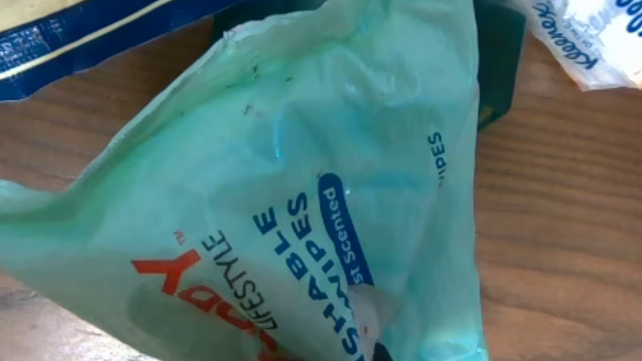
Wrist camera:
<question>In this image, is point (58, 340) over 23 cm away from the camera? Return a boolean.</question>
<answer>false</answer>
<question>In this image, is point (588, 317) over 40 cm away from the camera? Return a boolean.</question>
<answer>false</answer>
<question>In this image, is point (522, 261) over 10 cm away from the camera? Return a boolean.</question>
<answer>true</answer>
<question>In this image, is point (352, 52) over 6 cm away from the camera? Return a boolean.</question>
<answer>true</answer>
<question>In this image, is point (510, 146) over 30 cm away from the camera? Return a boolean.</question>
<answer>false</answer>
